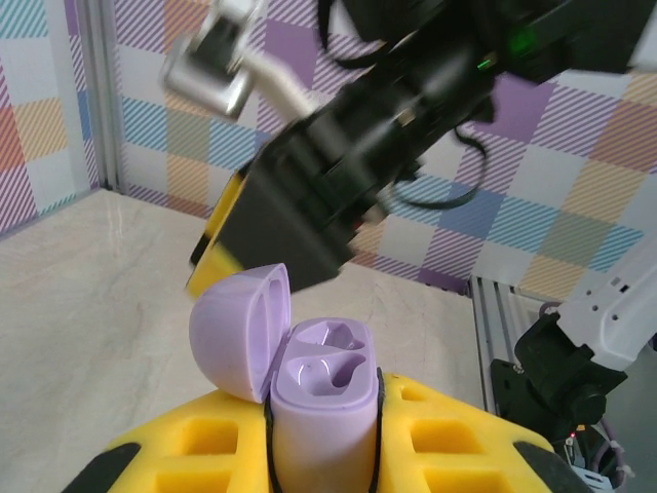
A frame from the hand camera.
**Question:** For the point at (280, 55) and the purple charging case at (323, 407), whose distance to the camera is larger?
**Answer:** the point at (280, 55)

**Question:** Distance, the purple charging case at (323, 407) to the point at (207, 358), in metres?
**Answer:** 0.022 metres

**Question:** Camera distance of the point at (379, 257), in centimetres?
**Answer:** 77.1 centimetres

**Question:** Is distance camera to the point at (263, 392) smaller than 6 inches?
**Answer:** yep

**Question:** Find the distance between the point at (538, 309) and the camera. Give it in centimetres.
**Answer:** 68.7 centimetres

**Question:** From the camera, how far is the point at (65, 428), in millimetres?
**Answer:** 377 millimetres

